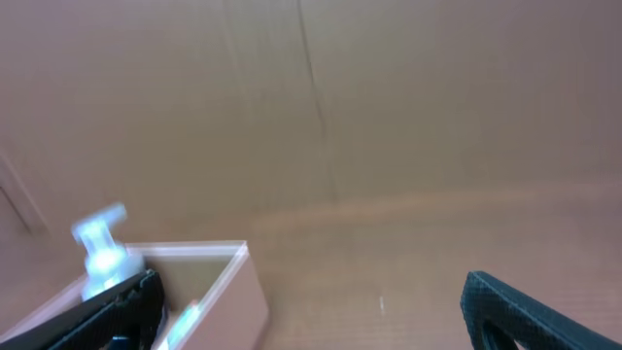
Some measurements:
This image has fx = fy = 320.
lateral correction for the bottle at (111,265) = Left.
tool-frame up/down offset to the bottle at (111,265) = 16.4 centimeters down.
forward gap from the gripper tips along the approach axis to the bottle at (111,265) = 19.8 centimeters.
